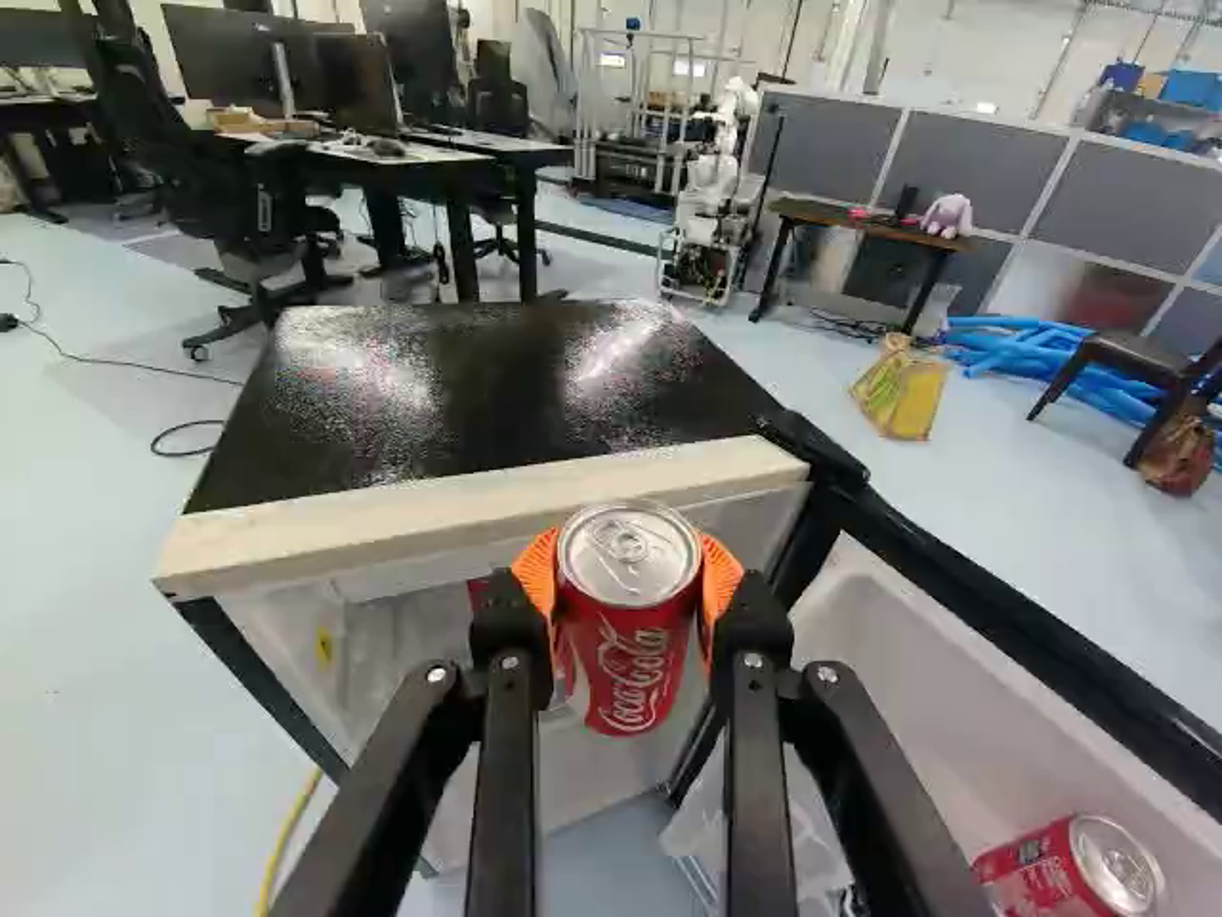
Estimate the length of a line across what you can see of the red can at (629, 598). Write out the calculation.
Real size ≈ 9.0 cm
Edge pixels: (629, 503), (629, 732)
Apparent size = 732 − 503 = 229 px
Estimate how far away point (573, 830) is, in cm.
82.1
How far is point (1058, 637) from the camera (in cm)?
27.1
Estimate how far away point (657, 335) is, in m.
0.546
